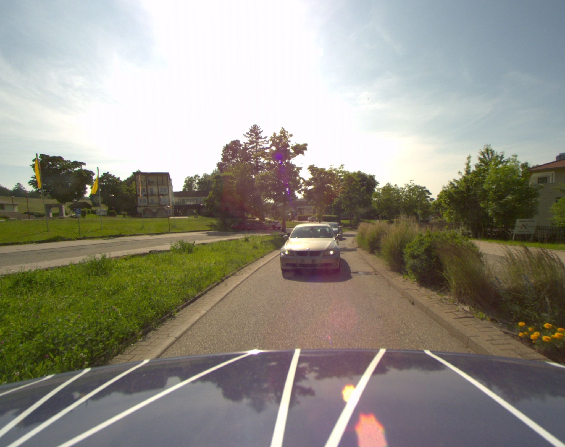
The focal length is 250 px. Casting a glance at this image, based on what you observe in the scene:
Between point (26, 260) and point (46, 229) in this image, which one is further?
point (46, 229)

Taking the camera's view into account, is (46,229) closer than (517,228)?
No

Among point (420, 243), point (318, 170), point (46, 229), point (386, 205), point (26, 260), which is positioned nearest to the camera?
point (420, 243)

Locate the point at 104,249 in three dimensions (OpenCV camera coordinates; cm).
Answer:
(-1178, 171, 1761)

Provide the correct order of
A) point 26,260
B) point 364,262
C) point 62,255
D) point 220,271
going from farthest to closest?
point 62,255 → point 26,260 → point 364,262 → point 220,271

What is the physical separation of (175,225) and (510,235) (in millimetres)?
38480

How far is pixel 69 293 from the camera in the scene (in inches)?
188

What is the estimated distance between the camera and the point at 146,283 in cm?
599

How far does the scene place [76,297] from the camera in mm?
4464

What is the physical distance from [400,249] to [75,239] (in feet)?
92.3

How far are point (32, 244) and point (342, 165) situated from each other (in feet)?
196

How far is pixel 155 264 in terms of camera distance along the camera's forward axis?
755 centimetres

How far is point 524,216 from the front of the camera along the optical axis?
495 inches

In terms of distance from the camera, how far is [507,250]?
11440 millimetres

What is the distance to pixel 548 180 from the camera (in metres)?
33.3

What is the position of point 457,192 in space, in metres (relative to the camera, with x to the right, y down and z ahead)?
(11.90, -2.12, 16.23)

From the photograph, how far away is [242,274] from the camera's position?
7.66 metres

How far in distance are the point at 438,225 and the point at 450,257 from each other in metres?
20.9

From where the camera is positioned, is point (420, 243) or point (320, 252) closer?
point (420, 243)

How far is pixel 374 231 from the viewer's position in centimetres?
995

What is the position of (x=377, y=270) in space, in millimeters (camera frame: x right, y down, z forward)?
(2927, 1443, 7511)

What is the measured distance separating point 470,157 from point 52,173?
3652 inches

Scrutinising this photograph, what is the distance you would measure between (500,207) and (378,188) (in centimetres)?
5299
